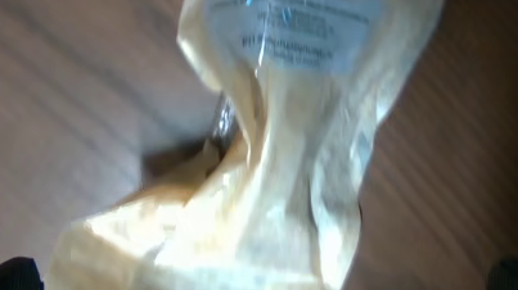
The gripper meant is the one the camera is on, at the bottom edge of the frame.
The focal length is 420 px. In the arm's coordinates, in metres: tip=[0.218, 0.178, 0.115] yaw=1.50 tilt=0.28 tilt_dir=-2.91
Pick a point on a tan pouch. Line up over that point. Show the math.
Tan pouch: pixel (202, 270)
Where the gripper would land: (252, 184)
Gap right in the picture: about -0.026 m
Gap up in the picture: about -0.056 m
Picture right, in the arm's axes = (cos(yaw), sin(yaw)) = (cos(1.50), sin(1.50)) = (0.071, 0.997)
Picture up, in the arm's axes = (-sin(yaw), cos(yaw)) = (-0.997, 0.071)
Move = gap right * picture right + gap up * picture up = -0.026 * (0.071, 0.997) + (-0.056) * (-0.997, 0.071) = (0.054, -0.030) m
Target = tip + move = (0.218, 0.178) + (0.054, -0.030) = (0.272, 0.148) m
Length of the move = sqrt(0.054^2 + (-0.030)^2) = 0.062 m
Lined up before moving (within 0.02 m)? 0.062 >= 0.02, so no
